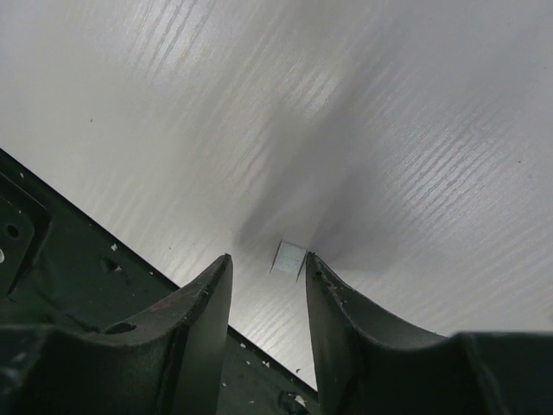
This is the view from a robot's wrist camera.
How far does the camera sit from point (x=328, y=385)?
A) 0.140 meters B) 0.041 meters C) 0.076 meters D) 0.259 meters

C)

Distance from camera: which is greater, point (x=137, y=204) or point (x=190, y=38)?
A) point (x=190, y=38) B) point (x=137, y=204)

B)

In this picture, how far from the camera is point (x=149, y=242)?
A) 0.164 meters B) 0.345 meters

A)

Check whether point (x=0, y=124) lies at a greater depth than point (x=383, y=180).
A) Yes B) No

A)

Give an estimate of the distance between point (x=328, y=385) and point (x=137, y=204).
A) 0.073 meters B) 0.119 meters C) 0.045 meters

B)

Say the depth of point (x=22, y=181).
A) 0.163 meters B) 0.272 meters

A)

